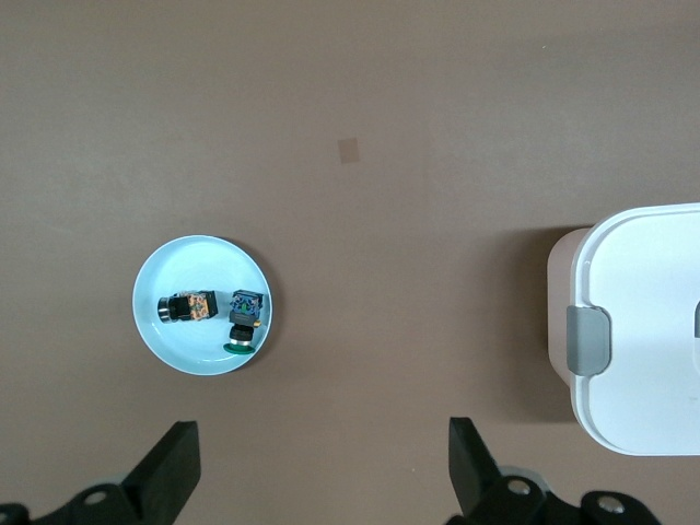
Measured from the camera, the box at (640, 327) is 382 mm away.
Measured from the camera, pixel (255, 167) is 543 mm away.
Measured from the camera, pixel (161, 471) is 121 mm away.
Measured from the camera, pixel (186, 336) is 571 mm away.
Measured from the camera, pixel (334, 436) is 577 mm away.
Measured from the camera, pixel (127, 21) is 532 mm away.
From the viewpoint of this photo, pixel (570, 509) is 102 mm away.
